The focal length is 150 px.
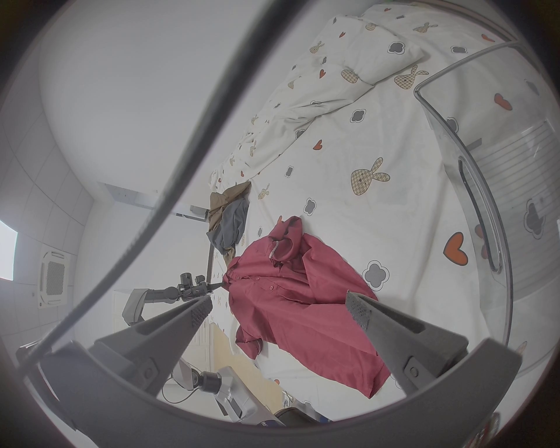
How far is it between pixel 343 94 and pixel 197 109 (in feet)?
3.45

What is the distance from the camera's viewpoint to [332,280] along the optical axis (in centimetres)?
25.9

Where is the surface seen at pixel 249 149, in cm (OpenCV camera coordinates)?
(-16.9, -41.4, 76.7)

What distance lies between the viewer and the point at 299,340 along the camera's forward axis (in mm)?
295

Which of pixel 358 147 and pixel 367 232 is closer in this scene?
pixel 367 232

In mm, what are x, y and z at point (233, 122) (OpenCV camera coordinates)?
(-347, -764, 976)

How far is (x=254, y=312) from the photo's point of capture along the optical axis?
451 mm

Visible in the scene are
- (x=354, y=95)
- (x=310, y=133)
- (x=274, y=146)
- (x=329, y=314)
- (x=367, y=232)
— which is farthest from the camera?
(x=274, y=146)

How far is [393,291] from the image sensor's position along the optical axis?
18.8 centimetres

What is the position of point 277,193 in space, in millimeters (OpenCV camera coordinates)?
(-9, -117, 556)

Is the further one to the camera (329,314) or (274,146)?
(274,146)

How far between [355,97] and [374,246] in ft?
1.23

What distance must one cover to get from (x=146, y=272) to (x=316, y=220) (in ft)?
11.77

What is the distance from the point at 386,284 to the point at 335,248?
4.83 inches

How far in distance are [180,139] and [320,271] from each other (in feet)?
4.93

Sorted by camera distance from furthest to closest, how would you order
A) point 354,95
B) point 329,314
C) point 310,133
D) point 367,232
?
point 310,133
point 354,95
point 367,232
point 329,314

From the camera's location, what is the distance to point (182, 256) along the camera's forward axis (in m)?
2.90

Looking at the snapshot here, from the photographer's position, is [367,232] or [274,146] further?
[274,146]

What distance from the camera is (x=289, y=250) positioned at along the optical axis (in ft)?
1.16

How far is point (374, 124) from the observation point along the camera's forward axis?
25.9 cm

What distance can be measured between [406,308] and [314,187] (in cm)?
33.3

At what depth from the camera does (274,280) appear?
1.248ft

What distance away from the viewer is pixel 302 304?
0.27 m
